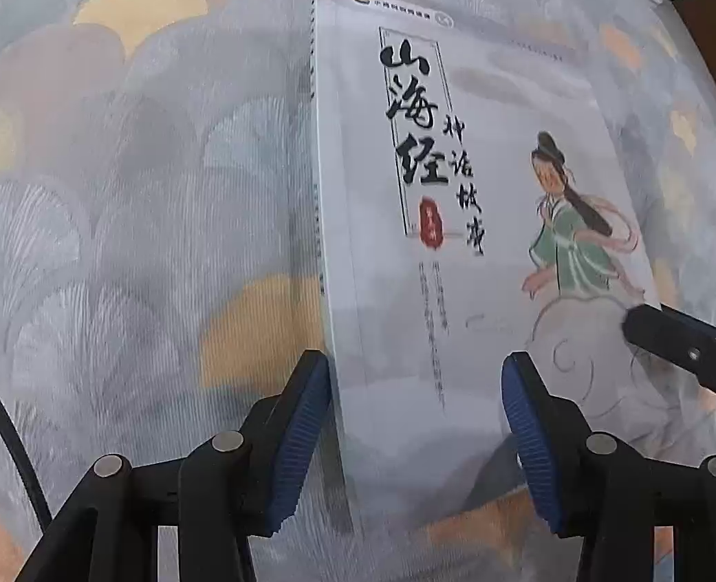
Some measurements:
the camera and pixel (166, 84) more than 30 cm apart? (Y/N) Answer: N.
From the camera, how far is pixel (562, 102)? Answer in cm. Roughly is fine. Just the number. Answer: 20
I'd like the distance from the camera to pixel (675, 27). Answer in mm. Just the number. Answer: 363
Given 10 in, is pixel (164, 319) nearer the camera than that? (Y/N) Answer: Y.
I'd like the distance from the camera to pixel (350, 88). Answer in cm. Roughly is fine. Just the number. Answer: 15
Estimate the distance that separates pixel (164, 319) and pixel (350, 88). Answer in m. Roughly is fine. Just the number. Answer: 0.11
